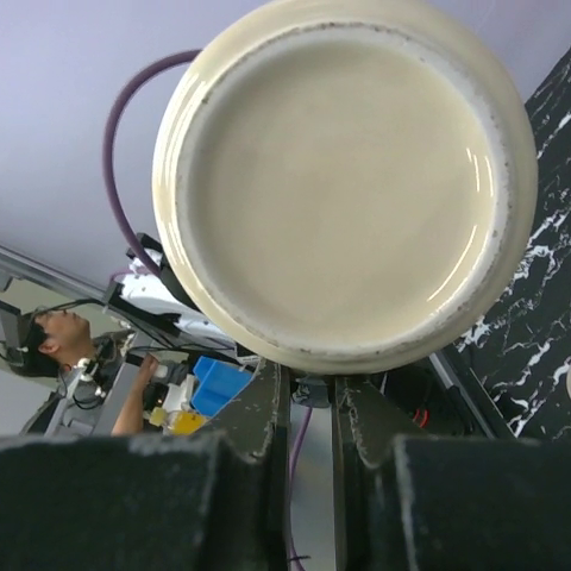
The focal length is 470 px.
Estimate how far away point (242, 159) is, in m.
0.097
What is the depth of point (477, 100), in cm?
9.4
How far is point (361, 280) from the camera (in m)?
0.104
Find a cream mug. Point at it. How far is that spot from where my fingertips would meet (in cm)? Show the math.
Where the fingertips would meet: pixel (314, 351), depth ≈ 14.9 cm
Cream mug: pixel (345, 163), depth ≈ 9.8 cm
Forward = object depth − fingertip depth = 9.8 − 14.9 = -5.1 cm
Right of the fingertips ≈ 0.7 cm
Down from the fingertips ≈ -4.6 cm
Total distance = √(forward² + right² + down²) = √((-5.1)² + 0.7² + (-4.6)²) = 6.9 cm
